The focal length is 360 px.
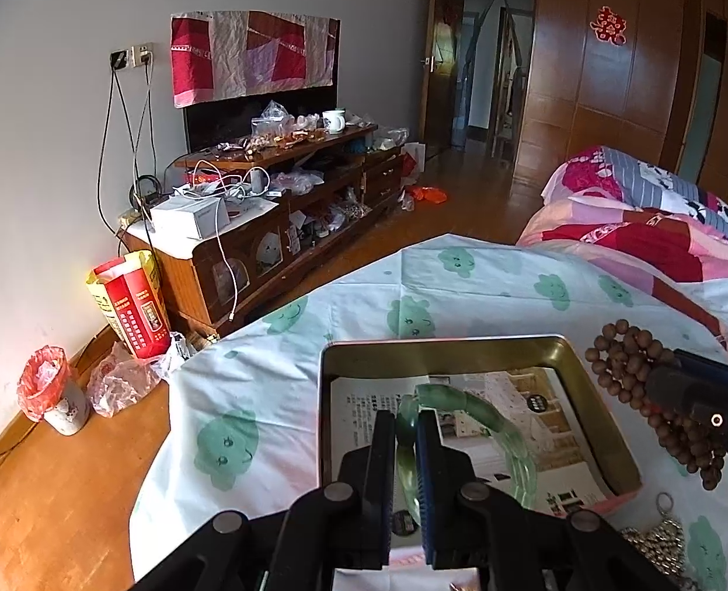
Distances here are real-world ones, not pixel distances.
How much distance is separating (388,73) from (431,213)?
1.115m

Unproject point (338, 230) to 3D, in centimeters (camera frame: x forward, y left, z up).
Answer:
(161.6, 11.9, 29.7)

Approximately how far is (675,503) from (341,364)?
0.971 ft

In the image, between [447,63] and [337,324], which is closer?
[337,324]

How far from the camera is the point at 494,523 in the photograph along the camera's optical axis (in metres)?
0.061

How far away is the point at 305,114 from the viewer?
1.550 m

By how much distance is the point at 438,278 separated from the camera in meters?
0.396

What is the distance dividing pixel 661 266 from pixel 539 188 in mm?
2460

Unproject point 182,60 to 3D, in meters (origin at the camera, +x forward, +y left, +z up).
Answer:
(0.888, 0.618, 0.787)

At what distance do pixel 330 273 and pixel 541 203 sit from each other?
1926mm

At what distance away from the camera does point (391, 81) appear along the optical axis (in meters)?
2.281

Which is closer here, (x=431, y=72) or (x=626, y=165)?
(x=626, y=165)

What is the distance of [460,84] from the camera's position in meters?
3.470

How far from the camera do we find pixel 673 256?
571mm

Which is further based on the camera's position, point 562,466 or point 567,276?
point 567,276

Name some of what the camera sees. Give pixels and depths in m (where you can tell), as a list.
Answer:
- open gold-lined rectangular tin (602, 411): 0.205 m
- translucent green jade-like bangle (479, 411)

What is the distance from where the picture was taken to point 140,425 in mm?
894

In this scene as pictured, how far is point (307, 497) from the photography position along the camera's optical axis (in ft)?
0.241
